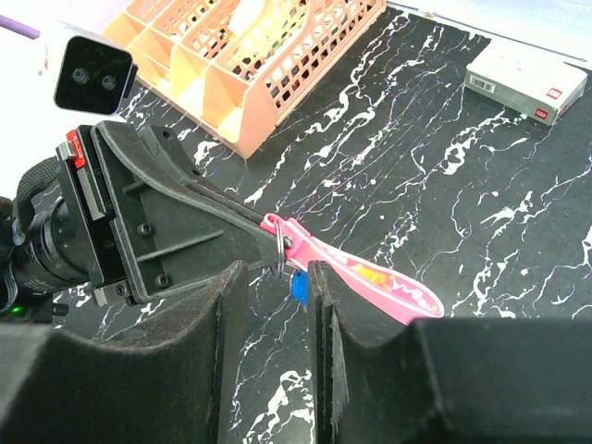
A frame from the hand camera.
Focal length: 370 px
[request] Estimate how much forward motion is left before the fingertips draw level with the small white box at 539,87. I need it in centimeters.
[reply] 28.3 cm
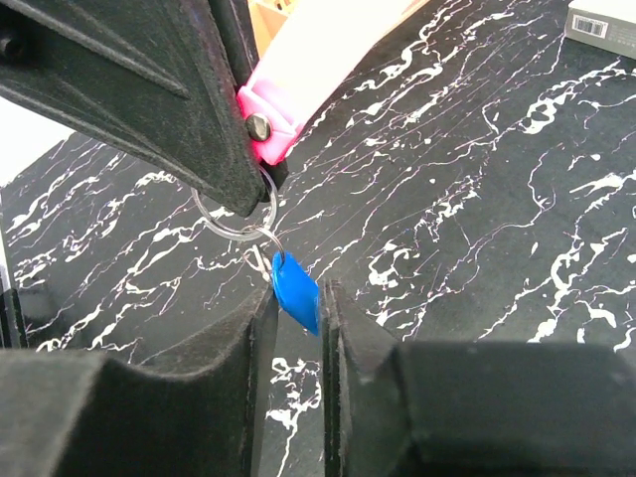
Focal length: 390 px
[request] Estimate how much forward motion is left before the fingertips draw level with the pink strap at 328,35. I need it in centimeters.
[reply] 1.5 cm
